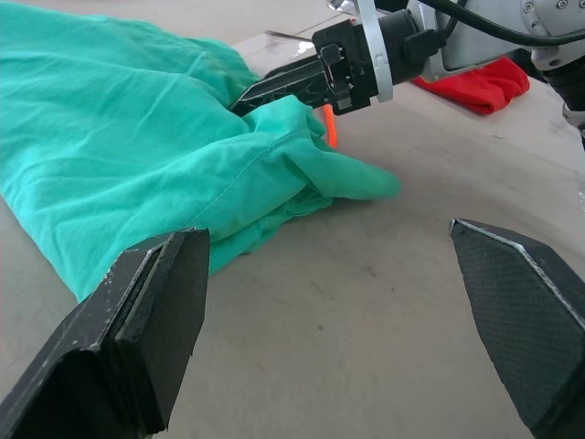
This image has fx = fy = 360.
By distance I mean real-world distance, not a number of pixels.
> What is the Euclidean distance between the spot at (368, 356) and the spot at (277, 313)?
5.0 cm
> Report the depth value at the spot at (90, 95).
20.8 cm
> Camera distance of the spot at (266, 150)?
18.4 cm
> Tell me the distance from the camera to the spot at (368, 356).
17.7 cm
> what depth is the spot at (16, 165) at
18.2 cm
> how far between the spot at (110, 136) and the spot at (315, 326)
15.0 cm
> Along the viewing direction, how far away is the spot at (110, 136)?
19.6 cm
